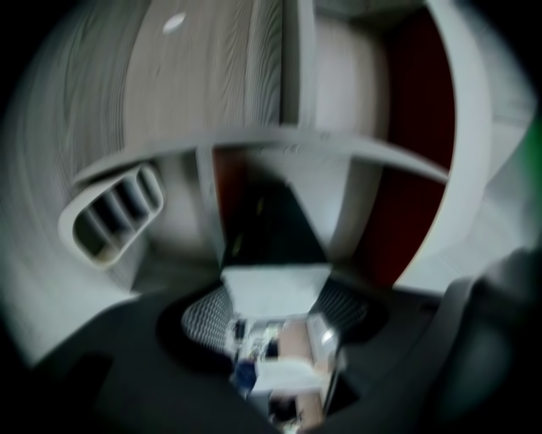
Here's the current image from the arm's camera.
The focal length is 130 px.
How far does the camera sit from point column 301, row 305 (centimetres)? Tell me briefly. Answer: Somewhere near 8.3 centimeters.
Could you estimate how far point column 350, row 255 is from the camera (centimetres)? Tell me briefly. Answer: About 30.0 centimeters from the camera.
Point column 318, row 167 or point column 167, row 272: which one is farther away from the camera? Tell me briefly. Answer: Probably point column 167, row 272.
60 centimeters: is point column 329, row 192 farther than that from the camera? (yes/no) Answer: no
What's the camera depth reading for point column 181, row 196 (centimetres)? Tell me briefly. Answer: Roughly 22.5 centimeters from the viewpoint.
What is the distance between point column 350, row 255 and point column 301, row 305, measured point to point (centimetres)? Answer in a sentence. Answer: It comes to 28.8 centimeters.
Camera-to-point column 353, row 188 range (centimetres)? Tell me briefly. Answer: About 22.0 centimeters from the camera.
